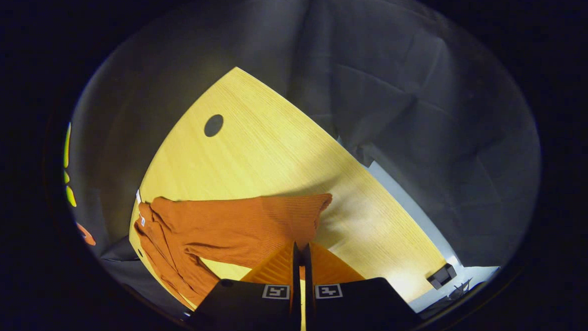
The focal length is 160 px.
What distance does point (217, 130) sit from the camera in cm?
30.5

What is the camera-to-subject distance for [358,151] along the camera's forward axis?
3.172 feet

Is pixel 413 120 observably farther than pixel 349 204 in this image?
Yes

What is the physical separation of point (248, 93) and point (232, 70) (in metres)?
0.15

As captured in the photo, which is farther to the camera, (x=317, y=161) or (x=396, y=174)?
(x=396, y=174)

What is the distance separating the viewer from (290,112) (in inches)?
10.66

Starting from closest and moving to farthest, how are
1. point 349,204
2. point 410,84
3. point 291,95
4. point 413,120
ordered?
1. point 349,204
2. point 410,84
3. point 413,120
4. point 291,95

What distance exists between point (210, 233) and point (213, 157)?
0.17 m

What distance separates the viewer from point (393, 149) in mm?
634

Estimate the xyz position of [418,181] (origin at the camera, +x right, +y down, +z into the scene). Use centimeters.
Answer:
(62.0, 8.4, 61.8)

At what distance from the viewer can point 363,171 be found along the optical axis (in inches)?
8.54

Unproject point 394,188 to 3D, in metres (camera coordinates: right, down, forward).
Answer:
(0.702, 0.180, 0.949)

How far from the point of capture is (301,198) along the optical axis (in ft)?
0.72

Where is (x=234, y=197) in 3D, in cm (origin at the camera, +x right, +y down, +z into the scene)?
(-10.4, 6.2, 25.9)

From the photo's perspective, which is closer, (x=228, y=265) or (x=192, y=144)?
(x=228, y=265)

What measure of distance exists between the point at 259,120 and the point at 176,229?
350 millimetres

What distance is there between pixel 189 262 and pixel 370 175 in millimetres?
439

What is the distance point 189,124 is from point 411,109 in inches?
25.23

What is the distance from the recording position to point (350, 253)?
0.19 m

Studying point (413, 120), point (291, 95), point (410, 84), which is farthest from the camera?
point (291, 95)

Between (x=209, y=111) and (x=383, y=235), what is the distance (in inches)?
17.84

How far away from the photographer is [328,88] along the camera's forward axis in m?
0.57

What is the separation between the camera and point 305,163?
0.24 metres
